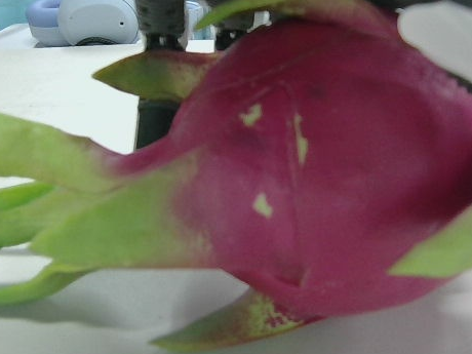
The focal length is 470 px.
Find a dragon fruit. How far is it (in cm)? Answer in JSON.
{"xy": [327, 169], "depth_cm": 9.9}
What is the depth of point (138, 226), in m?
0.107
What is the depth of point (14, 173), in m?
0.116
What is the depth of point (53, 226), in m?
0.110
